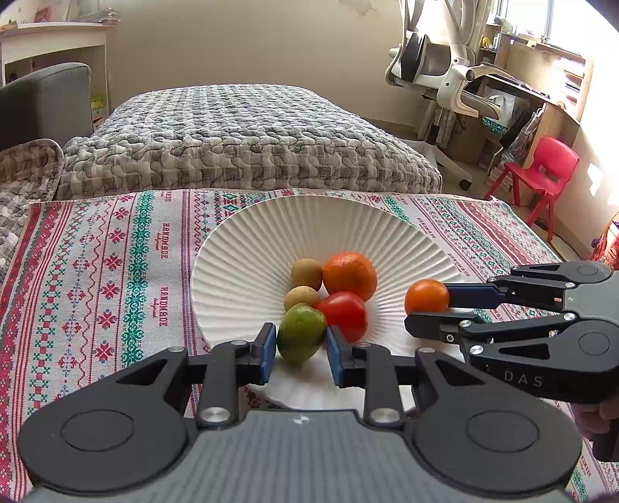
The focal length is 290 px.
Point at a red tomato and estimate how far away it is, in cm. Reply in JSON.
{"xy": [344, 312], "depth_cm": 18.5}
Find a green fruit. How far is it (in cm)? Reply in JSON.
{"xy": [302, 337], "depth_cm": 14.9}
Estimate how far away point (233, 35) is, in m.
1.26
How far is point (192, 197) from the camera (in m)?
0.28
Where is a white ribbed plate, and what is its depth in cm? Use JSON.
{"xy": [348, 224], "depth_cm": 27.3}
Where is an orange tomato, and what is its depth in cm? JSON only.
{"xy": [426, 296], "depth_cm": 17.7}
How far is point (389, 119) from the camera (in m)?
1.87
